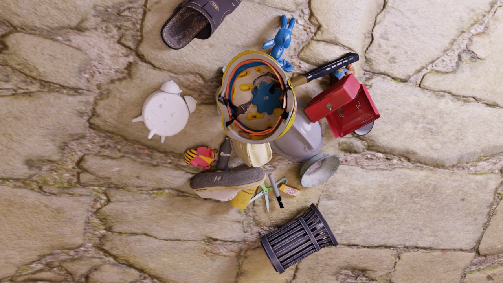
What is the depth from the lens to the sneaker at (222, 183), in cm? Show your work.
Opposite edges: (190, 187), (265, 173)
Actual span parallel to the image plane ≈ 23.4 cm
Apparent span = √((265 - 190)² + (187 - 173)²) = 76 px
Focal length ≈ 360 px
Distance = focal length · actual span / apparent span = 360 · 23.4 / 76 = 110.8 cm
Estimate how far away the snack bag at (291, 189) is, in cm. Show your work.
Opposite edges: (280, 186), (299, 194)
Actual span parallel to the image plane ≈ 7.2 cm
Apparent span = √((299 - 280)² + (194 - 186)²) = 21 px
Distance = focal length · actual span / apparent span = 360 · 7.2 / 21 = 123.4 cm
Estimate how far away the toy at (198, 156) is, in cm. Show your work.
Opposite edges: (184, 153), (216, 153)
Actual span parallel to the image plane ≈ 9.9 cm
Apparent span = 216 - 184 = 32 px
Distance = focal length · actual span / apparent span = 360 · 9.9 / 32 = 111.4 cm
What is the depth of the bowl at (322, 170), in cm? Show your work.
Opposite edges: (300, 182), (339, 158)
Actual span parallel to the image plane ≈ 15.6 cm
Apparent span = √((339 - 300)² + (182 - 158)²) = 46 px
Distance = focal length · actual span / apparent span = 360 · 15.6 / 46 = 122.1 cm
